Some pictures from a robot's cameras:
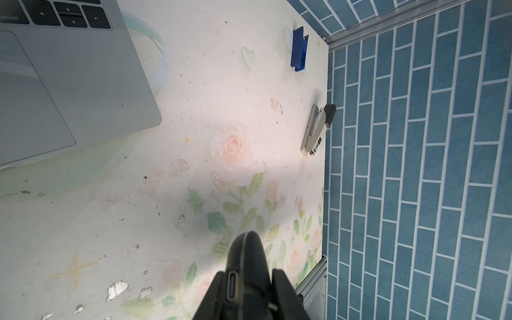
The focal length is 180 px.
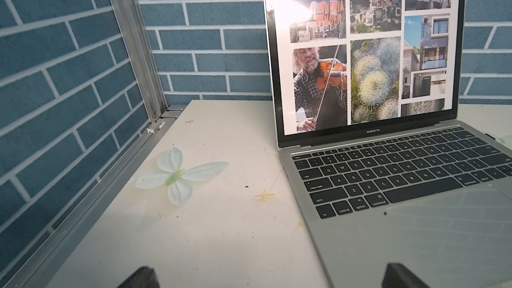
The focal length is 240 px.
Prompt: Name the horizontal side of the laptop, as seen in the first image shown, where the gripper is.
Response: Right.

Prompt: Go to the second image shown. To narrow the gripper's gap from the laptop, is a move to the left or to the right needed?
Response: Right.

